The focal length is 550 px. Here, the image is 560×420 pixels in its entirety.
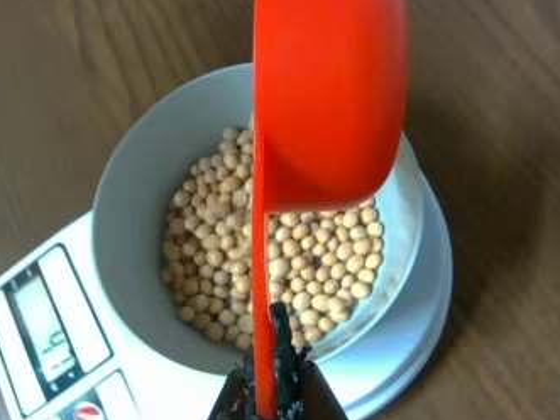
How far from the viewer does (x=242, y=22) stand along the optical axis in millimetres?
330

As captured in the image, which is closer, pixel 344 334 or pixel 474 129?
pixel 344 334

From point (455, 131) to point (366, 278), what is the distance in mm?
108

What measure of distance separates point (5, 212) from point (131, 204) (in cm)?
13.9

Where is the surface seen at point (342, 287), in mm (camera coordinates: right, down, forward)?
(24, 30, 214)

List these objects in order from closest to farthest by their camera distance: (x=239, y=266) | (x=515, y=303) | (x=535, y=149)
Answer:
(x=239, y=266) < (x=515, y=303) < (x=535, y=149)

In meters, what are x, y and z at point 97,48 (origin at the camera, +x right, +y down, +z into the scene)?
(-0.116, -0.103, 0.345)

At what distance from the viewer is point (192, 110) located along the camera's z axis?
0.22m

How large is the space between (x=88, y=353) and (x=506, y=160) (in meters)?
0.22

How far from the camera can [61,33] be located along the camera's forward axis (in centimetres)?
35.6

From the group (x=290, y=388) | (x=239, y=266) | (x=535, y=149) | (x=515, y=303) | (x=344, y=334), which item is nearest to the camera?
(x=290, y=388)

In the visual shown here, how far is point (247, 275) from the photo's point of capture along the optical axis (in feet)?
0.72

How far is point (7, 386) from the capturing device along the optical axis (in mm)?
258

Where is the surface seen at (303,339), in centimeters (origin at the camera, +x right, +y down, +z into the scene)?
(0.9, 5.0, 21.0)

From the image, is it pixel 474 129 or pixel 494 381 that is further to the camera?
pixel 474 129

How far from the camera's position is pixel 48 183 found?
31.5cm

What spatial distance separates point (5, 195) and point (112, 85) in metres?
0.09

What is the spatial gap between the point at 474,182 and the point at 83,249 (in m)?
0.19

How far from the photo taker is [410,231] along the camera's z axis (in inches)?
7.18

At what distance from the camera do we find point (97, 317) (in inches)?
10.03

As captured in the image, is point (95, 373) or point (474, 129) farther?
point (474, 129)

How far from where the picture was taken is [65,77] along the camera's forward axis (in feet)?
1.12

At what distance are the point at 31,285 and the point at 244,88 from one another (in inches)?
5.89
